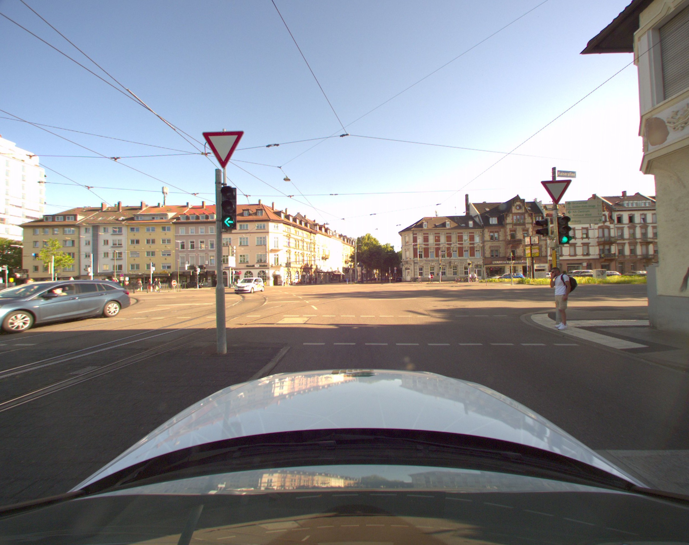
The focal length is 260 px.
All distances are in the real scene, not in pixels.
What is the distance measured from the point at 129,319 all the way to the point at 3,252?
93.6 m

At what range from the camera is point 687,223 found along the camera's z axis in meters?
5.60

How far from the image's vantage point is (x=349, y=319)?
28.2ft

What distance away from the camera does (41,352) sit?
5.13m

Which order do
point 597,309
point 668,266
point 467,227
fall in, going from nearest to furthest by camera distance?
1. point 668,266
2. point 597,309
3. point 467,227

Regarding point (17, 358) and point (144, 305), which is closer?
point (17, 358)

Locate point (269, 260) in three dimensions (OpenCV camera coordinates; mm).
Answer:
(-17647, -2223, 56674)

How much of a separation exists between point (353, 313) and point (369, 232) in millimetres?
61392

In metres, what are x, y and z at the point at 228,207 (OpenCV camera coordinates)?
(-2.26, -1.17, 4.82)

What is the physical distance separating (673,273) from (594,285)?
23499 millimetres

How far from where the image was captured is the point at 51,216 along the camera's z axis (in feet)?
191

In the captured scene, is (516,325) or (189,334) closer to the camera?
(189,334)

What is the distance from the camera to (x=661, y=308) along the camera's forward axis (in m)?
6.05

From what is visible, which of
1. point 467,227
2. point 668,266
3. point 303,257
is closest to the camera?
point 668,266

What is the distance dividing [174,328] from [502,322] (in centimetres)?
983

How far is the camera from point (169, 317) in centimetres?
976

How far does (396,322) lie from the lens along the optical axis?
809cm

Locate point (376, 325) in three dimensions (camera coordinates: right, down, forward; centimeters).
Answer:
(80, 158, 759)

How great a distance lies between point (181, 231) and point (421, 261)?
53706 millimetres

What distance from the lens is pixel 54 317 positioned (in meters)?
8.19

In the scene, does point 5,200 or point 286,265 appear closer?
point 286,265

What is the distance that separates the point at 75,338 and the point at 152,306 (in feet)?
26.2

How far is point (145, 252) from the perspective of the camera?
188 feet
